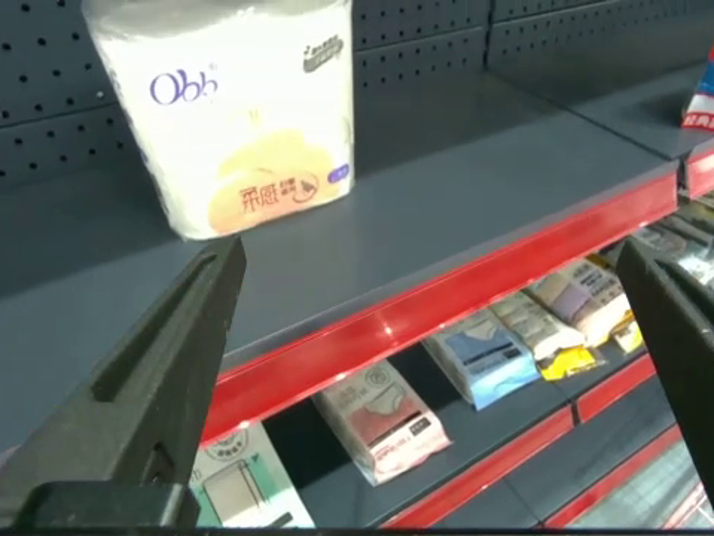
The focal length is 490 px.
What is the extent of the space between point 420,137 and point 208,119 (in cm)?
24.6

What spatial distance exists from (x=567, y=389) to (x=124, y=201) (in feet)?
2.182

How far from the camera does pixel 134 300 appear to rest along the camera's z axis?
0.367 metres

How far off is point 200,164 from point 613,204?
353mm

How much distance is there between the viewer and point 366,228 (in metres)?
0.407

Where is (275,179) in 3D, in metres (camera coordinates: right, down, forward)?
(-0.064, -0.071, 0.398)

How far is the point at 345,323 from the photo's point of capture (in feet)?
1.128

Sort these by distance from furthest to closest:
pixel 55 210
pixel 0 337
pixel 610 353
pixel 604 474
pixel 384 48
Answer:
pixel 604 474, pixel 610 353, pixel 384 48, pixel 55 210, pixel 0 337

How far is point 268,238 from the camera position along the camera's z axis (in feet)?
1.336

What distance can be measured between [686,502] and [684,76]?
974 millimetres

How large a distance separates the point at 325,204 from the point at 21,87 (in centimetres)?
29.6

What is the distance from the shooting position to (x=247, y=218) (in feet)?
1.343

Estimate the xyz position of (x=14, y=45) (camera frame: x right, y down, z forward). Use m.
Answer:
(-0.298, -0.195, 0.455)

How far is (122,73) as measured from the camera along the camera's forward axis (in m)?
0.321

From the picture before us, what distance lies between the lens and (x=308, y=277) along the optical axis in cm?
36.7

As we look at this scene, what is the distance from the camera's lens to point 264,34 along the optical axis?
0.329 meters

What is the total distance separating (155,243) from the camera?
16.30 inches

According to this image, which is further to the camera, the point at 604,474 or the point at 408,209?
the point at 604,474

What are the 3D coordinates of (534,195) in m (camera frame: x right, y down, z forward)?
(0.159, -0.064, 0.423)

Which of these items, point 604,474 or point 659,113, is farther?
point 604,474

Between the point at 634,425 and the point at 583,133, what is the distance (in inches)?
34.43

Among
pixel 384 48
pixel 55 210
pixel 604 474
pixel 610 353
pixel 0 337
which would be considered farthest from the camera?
pixel 604 474

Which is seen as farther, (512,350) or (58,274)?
(512,350)
